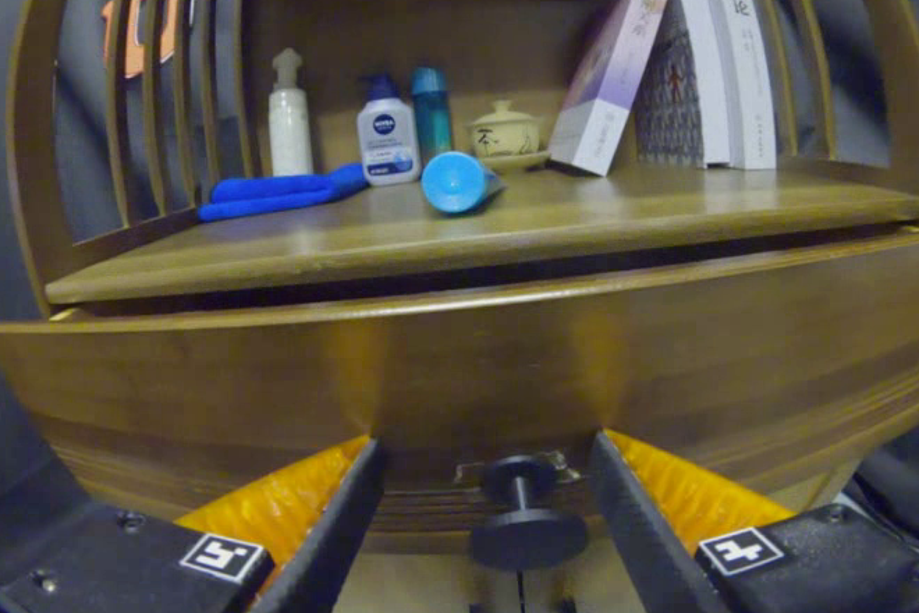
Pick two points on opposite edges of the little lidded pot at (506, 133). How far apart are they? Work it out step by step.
Actual size: about 7.1 cm
Opposite edges: (468, 133), (540, 123)
Apparent size = sqrt((540 - 468)^2 + (133 - 123)^2) = 73 px
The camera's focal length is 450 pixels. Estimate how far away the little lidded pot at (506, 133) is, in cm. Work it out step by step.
Distance from the camera = focal length * actual size / apparent size = 450 * 7.1 / 73 = 43.8 cm
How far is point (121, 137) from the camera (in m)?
0.236
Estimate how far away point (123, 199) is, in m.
0.246
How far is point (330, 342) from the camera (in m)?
0.127
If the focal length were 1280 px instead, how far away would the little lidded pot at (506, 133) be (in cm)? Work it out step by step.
Distance from the camera = focal length * actual size / apparent size = 1280 * 7.1 / 73 = 124.5 cm
